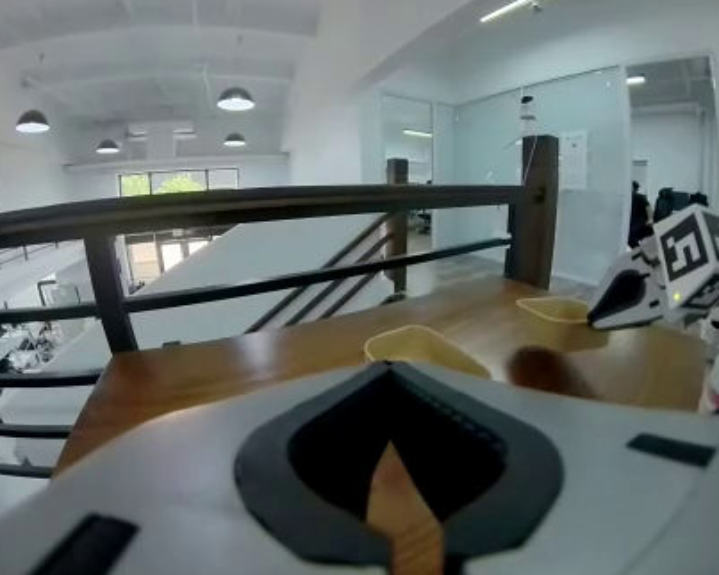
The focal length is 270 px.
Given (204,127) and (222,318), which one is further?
(204,127)

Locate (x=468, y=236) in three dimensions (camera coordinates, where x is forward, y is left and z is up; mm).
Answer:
(3824, -1651, 734)

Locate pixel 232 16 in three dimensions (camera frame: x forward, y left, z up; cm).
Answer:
(258.9, 206.1, 387.5)

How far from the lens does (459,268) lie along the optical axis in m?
3.757

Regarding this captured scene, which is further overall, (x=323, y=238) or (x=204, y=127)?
(x=204, y=127)

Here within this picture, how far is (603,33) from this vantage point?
4.364ft

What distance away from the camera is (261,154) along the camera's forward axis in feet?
17.257

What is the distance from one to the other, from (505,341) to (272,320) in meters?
2.107

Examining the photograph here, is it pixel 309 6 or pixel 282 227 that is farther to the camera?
pixel 309 6

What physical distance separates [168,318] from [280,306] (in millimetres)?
922

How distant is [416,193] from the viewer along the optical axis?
762 millimetres

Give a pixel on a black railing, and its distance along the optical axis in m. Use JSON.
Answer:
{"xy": [263, 213], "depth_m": 0.590}

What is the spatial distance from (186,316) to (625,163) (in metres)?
4.343

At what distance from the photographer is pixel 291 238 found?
2230 millimetres

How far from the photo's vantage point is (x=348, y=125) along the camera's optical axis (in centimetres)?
320.6

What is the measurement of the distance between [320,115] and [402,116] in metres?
1.396

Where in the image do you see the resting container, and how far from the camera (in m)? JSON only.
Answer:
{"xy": [425, 347], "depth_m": 0.420}

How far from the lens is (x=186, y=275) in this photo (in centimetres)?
192.1

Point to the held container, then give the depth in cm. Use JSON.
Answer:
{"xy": [562, 308], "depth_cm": 40.5}

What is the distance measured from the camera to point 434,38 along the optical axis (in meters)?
1.457
